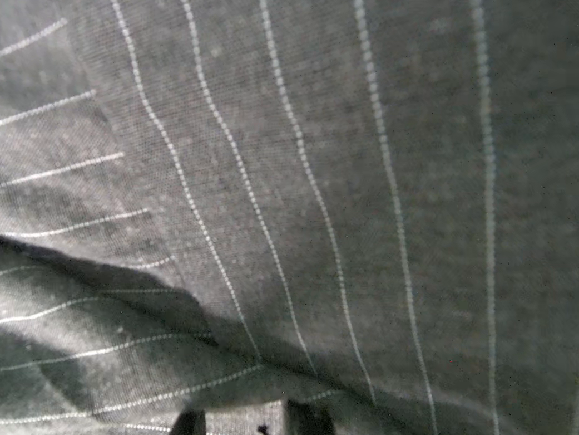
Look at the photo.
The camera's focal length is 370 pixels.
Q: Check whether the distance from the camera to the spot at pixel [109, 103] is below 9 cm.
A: Yes.
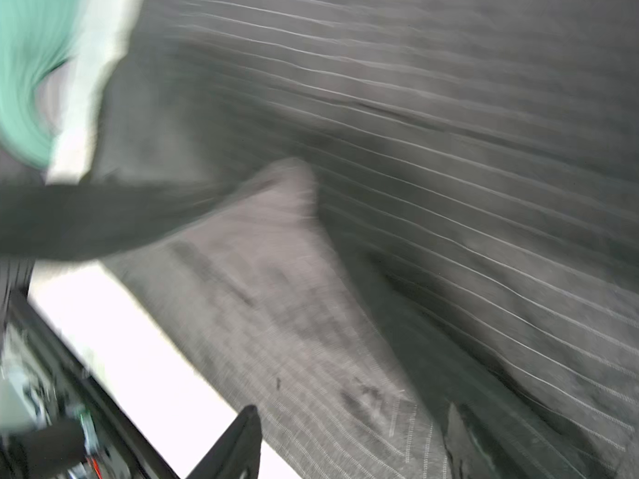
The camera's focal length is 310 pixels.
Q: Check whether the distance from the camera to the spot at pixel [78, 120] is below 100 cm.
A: Yes.
